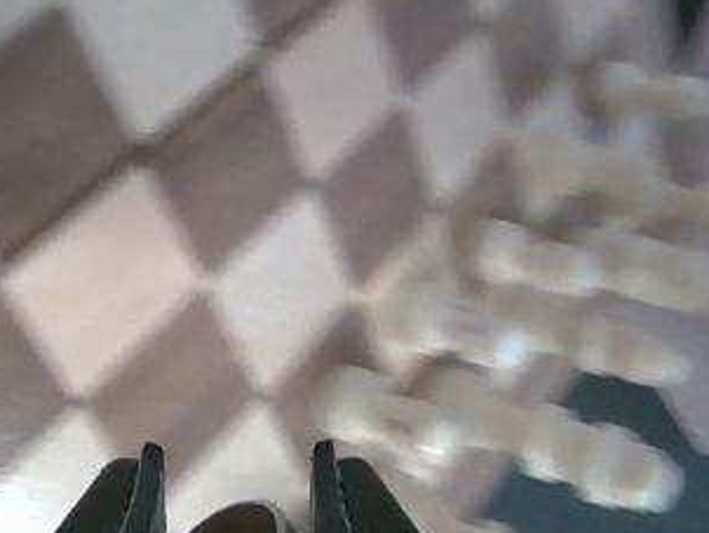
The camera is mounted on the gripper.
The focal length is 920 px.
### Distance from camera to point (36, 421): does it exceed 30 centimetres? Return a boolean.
false

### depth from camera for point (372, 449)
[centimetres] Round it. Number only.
21

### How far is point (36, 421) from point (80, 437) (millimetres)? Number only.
10

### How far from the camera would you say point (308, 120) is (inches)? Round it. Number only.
7

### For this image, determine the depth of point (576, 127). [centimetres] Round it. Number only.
25

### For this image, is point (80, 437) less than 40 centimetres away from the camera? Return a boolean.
true

